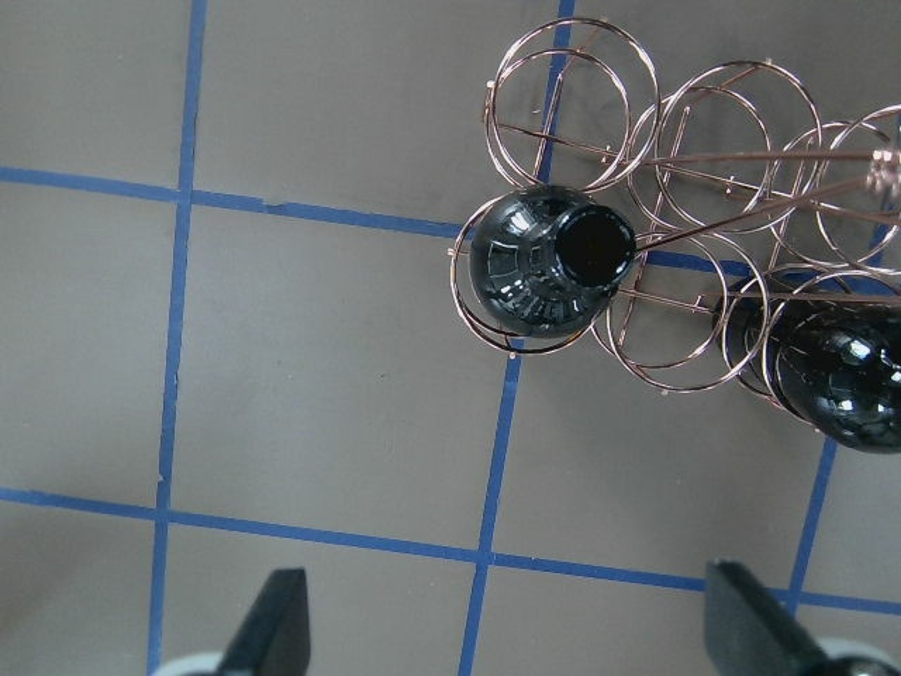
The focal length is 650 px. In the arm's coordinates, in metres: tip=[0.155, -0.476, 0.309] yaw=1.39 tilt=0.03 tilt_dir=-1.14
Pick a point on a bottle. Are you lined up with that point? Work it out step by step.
Bottle: at (552, 252)
Spot straight below the gripper: (481, 371)
Gap right in the picture ≈ 0.019 m
Gap up in the picture ≈ 0.081 m
Picture right, in the arm's axes = (cos(yaw), sin(yaw)) = (cos(1.39), sin(1.39)) = (0.180, 0.984)
Picture up, in the arm's axes = (-sin(yaw), cos(yaw)) = (-0.984, 0.180)
Move = gap right × picture right + gap up × picture up = 0.019 × (0.180, 0.984) + 0.081 × (-0.984, 0.180) = (-0.076, 0.033) m
Goal = tip + move = (0.155, -0.476) + (-0.076, 0.033) = (0.079, -0.443) m
Length of the move = √((-0.076)² + 0.033²) = 0.083 m
Lined up (within 0.02 m)? 0.083 ≥ 0.02, so no
